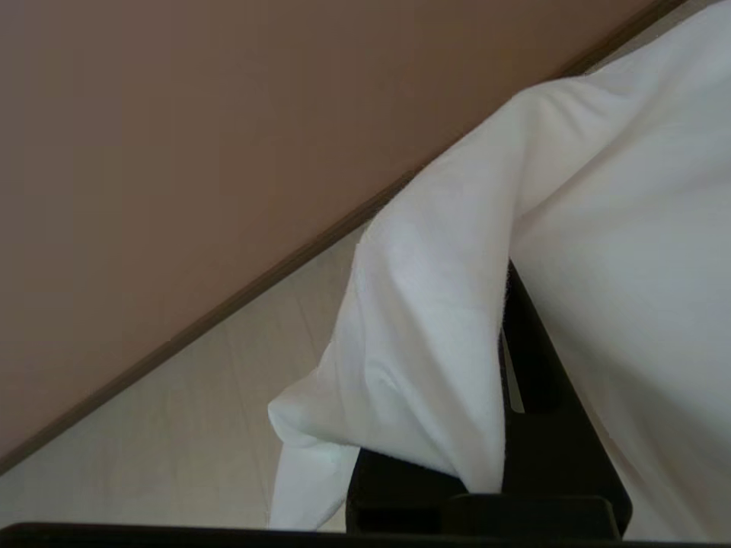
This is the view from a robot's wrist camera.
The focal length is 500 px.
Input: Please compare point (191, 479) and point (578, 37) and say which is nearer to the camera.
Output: point (578, 37)
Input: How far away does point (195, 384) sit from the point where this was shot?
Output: 115.3 centimetres
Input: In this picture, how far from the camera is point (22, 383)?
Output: 108.8 centimetres
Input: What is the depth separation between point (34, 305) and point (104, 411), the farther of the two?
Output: 36.7 centimetres
